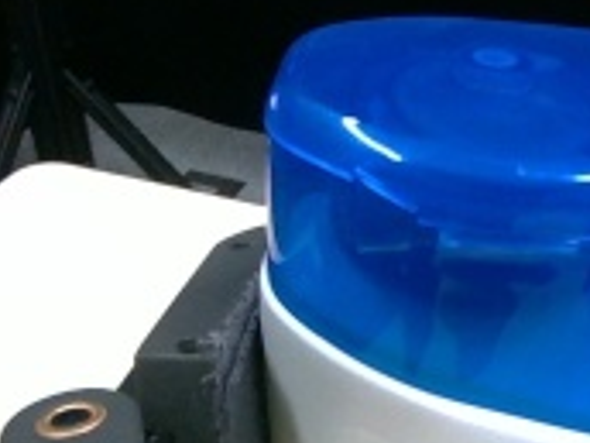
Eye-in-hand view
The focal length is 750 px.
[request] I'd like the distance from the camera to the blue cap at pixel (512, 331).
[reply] 65 mm
